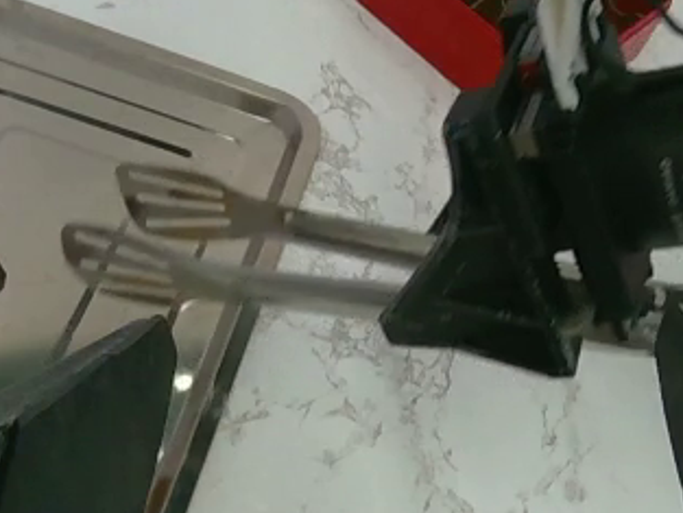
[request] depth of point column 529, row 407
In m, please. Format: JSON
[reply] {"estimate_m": 0.476}
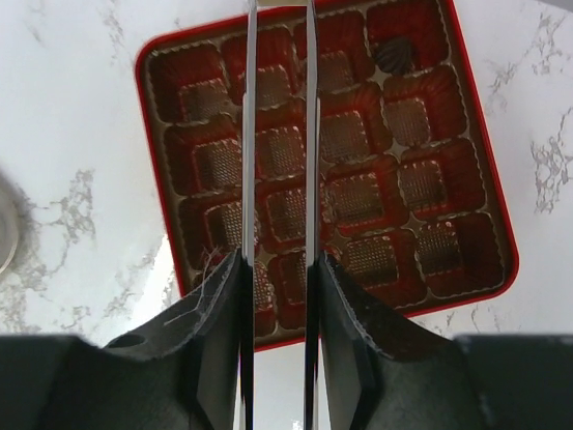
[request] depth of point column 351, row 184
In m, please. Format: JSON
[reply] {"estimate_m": 0.269}
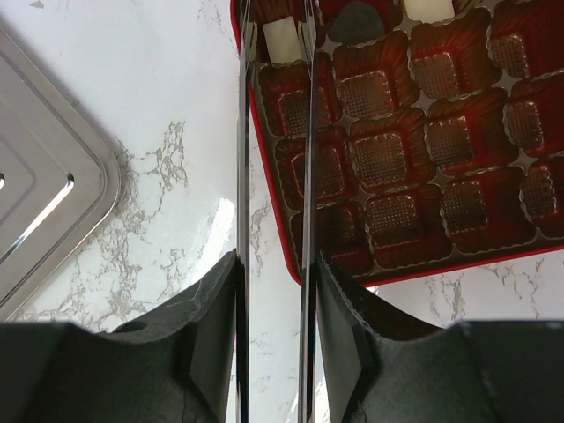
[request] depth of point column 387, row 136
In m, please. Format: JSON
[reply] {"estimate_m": 0.226}
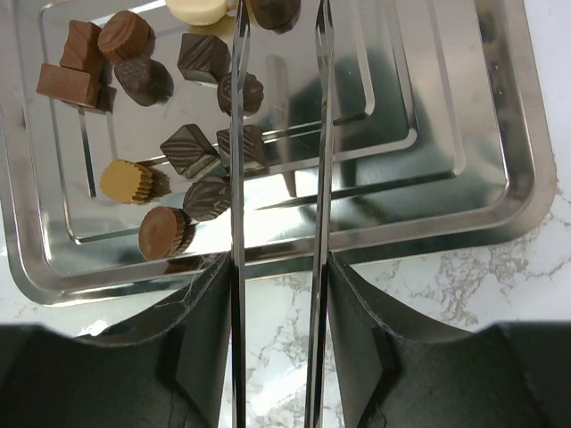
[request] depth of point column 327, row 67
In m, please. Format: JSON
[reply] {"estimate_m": 0.216}
